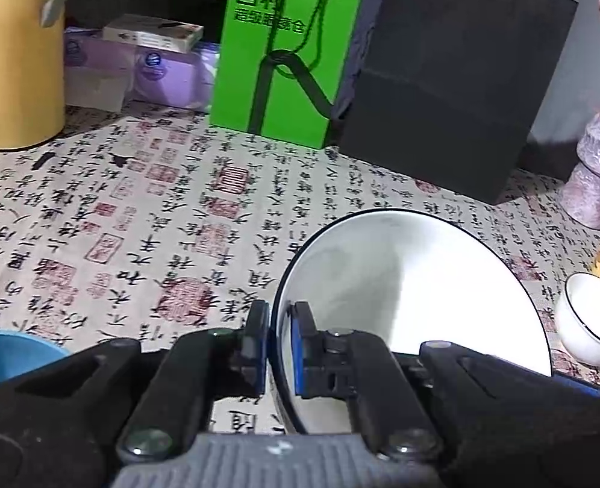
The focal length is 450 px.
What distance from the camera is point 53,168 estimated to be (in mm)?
475

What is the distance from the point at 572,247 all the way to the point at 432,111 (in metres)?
0.314

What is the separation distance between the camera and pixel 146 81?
0.630m

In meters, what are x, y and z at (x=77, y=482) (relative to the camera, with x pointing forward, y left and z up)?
(0.049, 0.029, -0.033)

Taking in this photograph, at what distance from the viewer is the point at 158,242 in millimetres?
436

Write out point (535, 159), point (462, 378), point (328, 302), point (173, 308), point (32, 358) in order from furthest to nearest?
point (535, 159) > point (173, 308) > point (32, 358) > point (328, 302) > point (462, 378)

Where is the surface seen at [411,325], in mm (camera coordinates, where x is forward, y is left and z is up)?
(203, -52, -38)

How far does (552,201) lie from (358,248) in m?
0.699

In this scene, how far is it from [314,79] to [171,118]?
22.2cm

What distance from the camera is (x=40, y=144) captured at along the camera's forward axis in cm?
51.0

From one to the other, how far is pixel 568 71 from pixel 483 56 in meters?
1.116

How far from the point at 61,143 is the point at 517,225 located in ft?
2.159

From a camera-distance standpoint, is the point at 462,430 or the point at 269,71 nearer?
the point at 462,430

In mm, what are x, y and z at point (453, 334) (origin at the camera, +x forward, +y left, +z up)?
(196, -70, -42)

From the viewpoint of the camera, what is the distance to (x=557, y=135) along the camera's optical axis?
1.361 metres

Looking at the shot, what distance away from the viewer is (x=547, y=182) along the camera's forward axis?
775 mm

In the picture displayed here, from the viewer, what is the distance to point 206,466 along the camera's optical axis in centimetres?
5.8

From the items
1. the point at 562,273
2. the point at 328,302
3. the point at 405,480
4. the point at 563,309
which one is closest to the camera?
the point at 405,480

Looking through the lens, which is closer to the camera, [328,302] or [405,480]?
[405,480]

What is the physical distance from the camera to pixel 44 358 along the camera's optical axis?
23.5 cm

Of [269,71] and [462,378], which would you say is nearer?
[462,378]

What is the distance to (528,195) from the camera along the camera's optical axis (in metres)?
0.709

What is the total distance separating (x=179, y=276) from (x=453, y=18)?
1.542 ft
